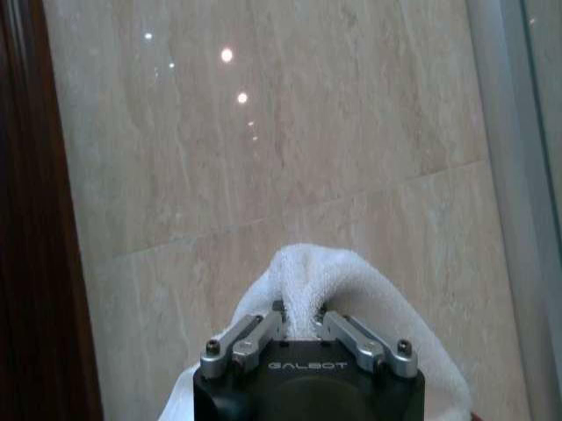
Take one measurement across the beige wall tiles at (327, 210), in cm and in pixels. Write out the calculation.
Real size ≈ 50.9 cm
Edge pixels: (75, 210), (497, 210)
Size in the image = 497 − 75 = 422 px
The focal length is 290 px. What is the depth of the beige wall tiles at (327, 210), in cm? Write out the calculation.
Distance = focal length × real size ÷ size in the image = 290 × 50.9 ÷ 422 = 35.0 cm
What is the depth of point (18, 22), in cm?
32.1
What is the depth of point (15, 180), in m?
0.322
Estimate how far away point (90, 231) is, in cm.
33.9
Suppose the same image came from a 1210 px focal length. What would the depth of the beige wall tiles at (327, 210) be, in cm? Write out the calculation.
Distance = focal length × real size ÷ size in the image = 1210 × 50.9 ÷ 422 = 145.9 cm
